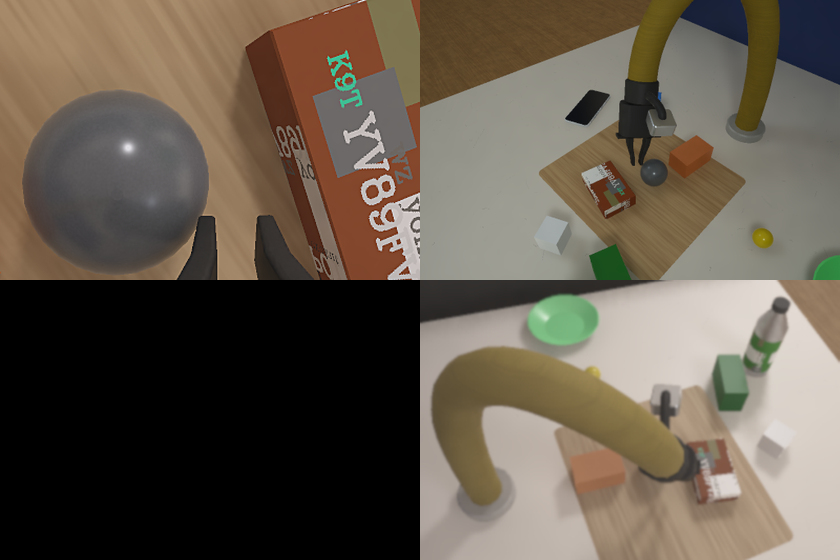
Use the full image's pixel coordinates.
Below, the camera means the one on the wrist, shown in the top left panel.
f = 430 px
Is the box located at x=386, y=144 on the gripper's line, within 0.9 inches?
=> no
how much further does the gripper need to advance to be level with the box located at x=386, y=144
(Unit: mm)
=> 33 millimeters
